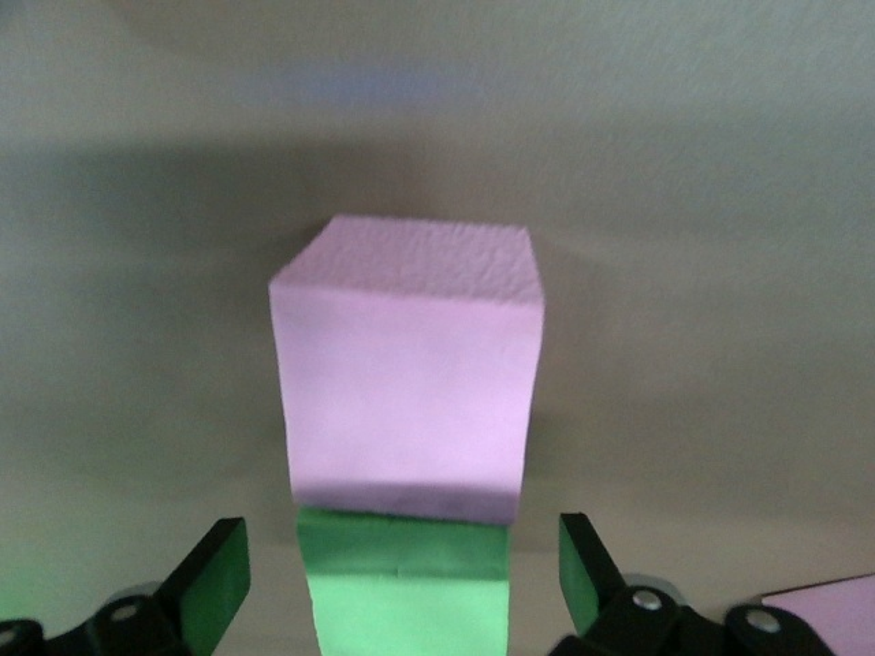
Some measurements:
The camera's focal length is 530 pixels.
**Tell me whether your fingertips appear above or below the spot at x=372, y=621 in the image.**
above

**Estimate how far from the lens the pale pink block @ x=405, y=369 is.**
4.8 inches

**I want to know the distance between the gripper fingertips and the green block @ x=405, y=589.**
0.9 inches

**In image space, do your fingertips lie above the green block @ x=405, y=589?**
yes

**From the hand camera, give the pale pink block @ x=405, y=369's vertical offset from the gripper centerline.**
2.2 inches up

